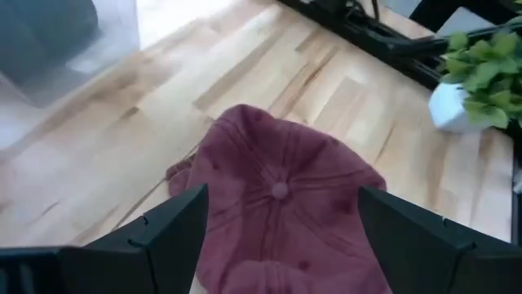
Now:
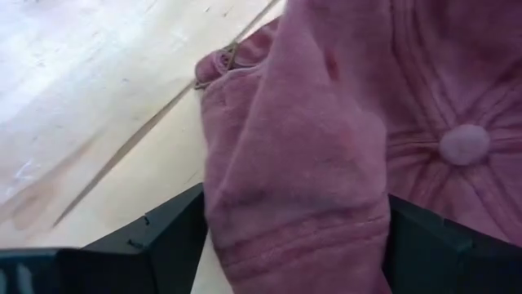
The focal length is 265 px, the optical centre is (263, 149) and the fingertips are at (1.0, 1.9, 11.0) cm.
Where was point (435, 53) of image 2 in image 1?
[259, 155]
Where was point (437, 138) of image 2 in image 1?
[270, 190]
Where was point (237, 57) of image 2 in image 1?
[184, 165]
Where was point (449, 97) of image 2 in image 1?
[270, 172]
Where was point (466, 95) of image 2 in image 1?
[276, 171]
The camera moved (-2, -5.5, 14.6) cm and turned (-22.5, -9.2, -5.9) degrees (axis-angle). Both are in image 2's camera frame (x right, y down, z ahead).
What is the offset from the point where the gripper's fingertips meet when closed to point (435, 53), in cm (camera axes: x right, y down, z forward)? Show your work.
Match in image 1: (259, 155)
Lens distortion: small
Corrected for the turn = (259, 155) rotated by (22.5, 9.2, 5.9) degrees = (309, 47)
Parallax in x = 309 - 435 = -126 px
Pixels from centre = 309 - 263 = 46 px
Depth = (focal length * move right - pixels from centre * move ahead) / parallax = (265 * (-2) - 46 * 14.6) / (-126) = (-530 - 671.6) / (-126) = -1201.6 / (-126) = 9.5 cm
Right of the camera = (x - centre x) * depth / focal length = (435 - 263) * 9.5 / 265 = 6.2 cm
Down from the camera = (y - centre y) * depth / focal length = (53 - 149) * 9.5 / 265 = -3.4 cm
From the fingertips = (right, down, depth) - fingertips = (6.2, -3.4, 9.5) - (1.0, 1.9, 11.0) = (5.2, -5.3, -1.5) cm
Between the fingers? no
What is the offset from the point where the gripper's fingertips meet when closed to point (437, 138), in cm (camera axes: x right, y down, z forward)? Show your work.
Match in image 1: (270, 190)
Lens distortion: small
Corrected for the turn = (270, 190) rotated by (22.5, 9.2, 5.9) degrees = (315, 87)
Parallax in x = 315 - 437 = -122 px
Pixels from centre = 315 - 263 = 52 px
Depth = (focal length * move right - pixels from centre * move ahead) / parallax = (265 * (-2) - 52 * 14.6) / (-122) = (-530 - 759.2) / (-122) = -1289.2 / (-122) = 10.6 cm
Right of the camera = (x - centre x) * depth / focal length = (437 - 263) * 10.6 / 265 = 7.0 cm
Down from the camera = (y - centre y) * depth / focal length = (138 - 149) * 10.6 / 265 = -0.4 cm
From the fingertips = (right, down, depth) - fingertips = (7.0, -0.4, 10.6) - (1.0, 1.9, 11.0) = (6.0, -2.3, -0.4) cm
Between the fingers? no
